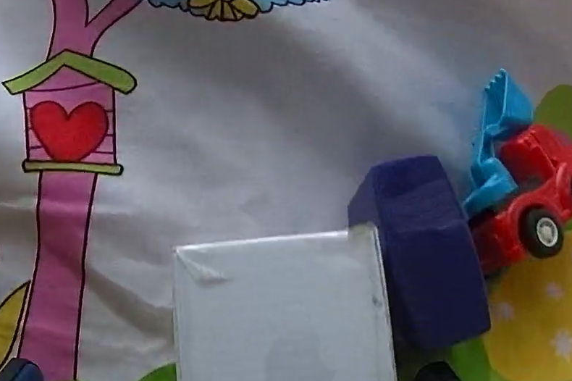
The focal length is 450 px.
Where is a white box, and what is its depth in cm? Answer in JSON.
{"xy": [285, 334], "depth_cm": 8.5}
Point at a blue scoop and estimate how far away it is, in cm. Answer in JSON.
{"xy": [506, 107], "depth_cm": 11.5}
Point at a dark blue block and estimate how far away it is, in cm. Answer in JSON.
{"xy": [423, 254], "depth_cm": 9.9}
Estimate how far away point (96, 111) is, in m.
0.12
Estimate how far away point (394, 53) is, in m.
0.13
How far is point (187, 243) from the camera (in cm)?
12.4
